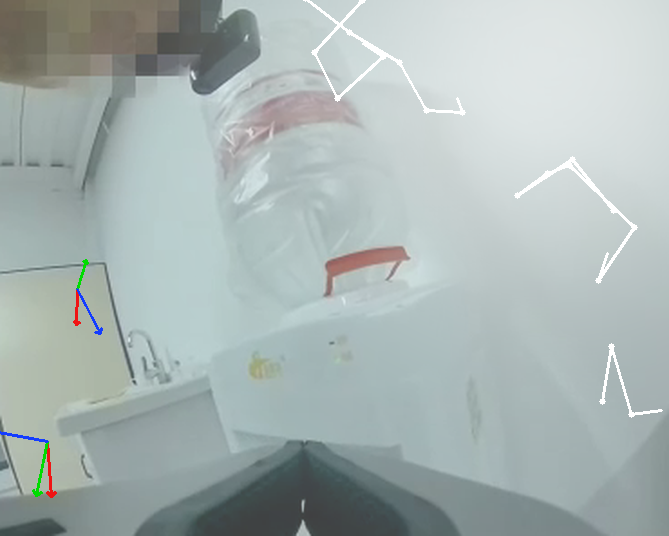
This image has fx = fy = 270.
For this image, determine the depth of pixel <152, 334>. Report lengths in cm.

116.6

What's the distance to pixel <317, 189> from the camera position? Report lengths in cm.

29.5

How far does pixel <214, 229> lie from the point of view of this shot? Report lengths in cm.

81.2

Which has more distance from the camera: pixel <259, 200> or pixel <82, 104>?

pixel <82, 104>

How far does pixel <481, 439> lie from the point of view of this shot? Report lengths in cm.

25.7

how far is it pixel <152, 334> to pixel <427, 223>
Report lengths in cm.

134.4

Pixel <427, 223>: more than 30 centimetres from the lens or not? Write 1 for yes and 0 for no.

1

